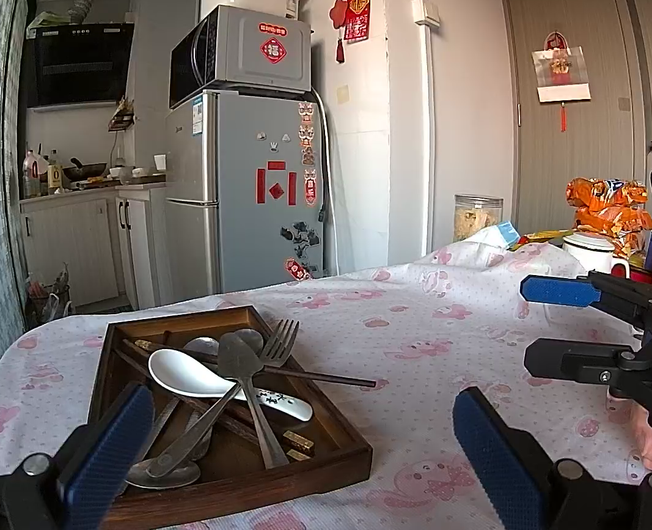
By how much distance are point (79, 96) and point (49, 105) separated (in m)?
0.212

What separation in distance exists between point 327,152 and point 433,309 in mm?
776

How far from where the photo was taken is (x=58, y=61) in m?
1.695

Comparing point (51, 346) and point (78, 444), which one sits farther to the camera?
point (51, 346)

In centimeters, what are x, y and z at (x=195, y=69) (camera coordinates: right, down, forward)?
(-36.4, -56.7, 93.2)

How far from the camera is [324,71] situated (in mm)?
1149

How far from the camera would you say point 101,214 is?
185.3 centimetres

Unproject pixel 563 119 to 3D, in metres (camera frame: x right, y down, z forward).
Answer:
(1.029, -0.631, 1.297)

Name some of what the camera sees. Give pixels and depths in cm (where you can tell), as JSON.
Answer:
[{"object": "clear jar", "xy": [477, 214]}, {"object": "dark brown wooden tray", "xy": [242, 480], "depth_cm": 17.8}, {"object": "lid", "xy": [589, 250], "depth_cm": 45.1}]

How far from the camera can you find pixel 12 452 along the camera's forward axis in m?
0.185

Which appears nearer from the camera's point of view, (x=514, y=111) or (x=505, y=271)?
(x=505, y=271)

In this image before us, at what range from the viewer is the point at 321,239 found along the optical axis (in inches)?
47.63

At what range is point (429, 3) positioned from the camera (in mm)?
961

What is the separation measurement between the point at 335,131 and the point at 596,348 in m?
1.139

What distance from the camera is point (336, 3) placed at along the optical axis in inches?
40.40

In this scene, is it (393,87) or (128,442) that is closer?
(128,442)

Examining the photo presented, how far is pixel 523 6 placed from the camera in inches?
49.53

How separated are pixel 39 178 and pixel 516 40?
8.454ft
